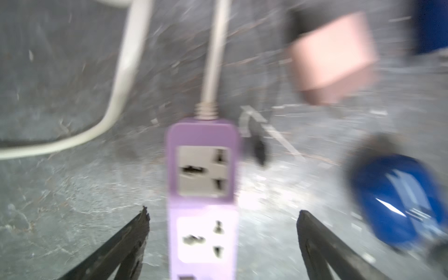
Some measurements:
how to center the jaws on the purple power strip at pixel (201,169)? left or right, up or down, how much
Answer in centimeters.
Left by 1.5 cm, then up by 1.7 cm
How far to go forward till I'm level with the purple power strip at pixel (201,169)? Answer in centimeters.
2.6 cm
